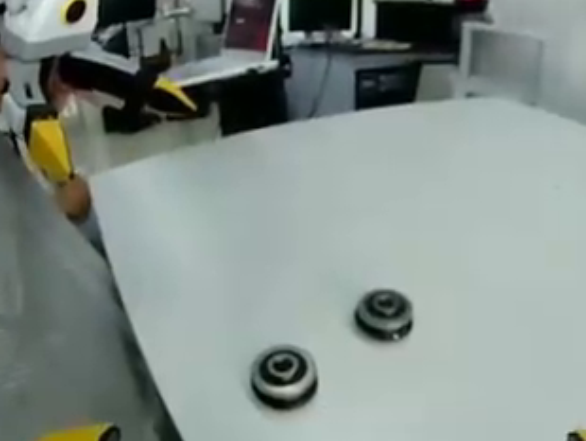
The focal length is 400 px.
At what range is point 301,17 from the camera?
2403 mm

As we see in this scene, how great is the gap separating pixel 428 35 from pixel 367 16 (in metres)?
1.10

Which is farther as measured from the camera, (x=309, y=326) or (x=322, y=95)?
(x=322, y=95)

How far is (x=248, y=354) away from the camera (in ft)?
0.91

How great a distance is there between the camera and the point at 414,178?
1.767 feet

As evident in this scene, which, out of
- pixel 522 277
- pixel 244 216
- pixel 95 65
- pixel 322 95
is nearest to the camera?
pixel 95 65

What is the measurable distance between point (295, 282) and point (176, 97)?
190 millimetres

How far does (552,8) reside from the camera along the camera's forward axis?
1829mm

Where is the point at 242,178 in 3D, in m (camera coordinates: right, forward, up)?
(-0.070, 0.551, 0.057)

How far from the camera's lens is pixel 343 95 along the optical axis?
2.13m

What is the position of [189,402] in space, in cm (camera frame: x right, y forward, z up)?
(-7.1, 23.9, -11.8)

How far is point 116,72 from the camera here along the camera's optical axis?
0.989ft

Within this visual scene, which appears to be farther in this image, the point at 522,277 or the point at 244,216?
the point at 244,216

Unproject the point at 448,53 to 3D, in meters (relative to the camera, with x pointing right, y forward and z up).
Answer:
(0.906, 2.117, 1.010)

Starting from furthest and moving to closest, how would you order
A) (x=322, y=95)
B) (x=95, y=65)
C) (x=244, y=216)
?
1. (x=322, y=95)
2. (x=244, y=216)
3. (x=95, y=65)

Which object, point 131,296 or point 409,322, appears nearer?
point 409,322

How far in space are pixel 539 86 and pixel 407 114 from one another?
4.020 feet

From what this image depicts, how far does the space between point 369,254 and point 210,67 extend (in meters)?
0.68

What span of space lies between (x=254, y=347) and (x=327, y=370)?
5.8 centimetres

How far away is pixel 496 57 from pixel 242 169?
1.60 m

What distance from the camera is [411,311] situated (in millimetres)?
281

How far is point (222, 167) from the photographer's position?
1.955 feet

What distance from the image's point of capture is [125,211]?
0.48m
